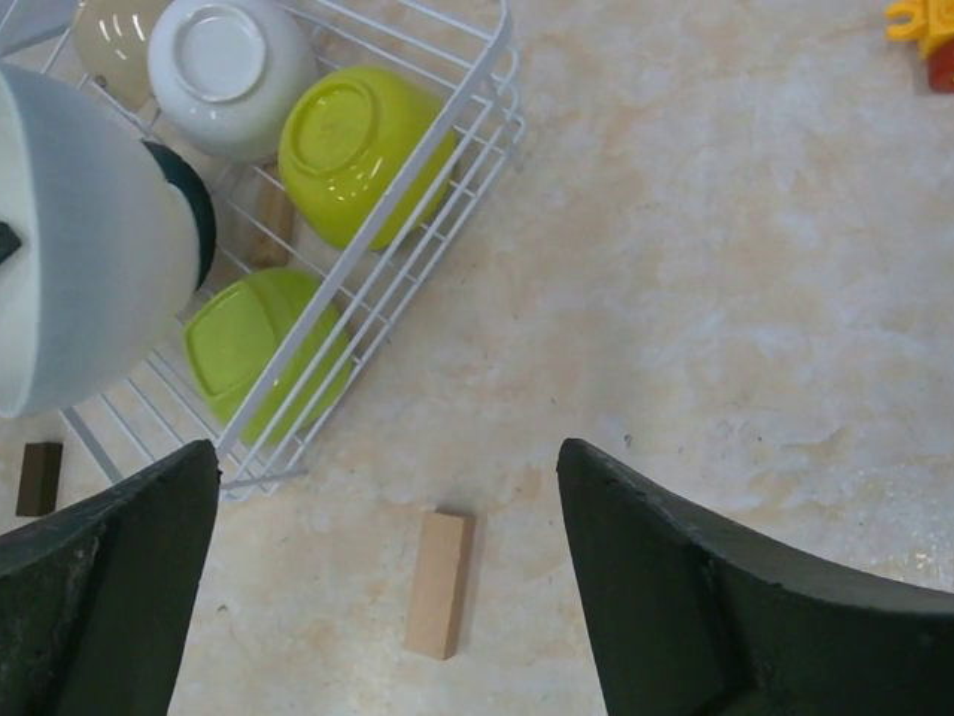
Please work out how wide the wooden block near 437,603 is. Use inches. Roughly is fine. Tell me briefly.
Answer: Best guess: 1 inch.
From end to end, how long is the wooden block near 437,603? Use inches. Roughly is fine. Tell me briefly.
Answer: close to 3 inches
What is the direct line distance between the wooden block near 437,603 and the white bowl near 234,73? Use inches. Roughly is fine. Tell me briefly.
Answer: My estimate is 13 inches.
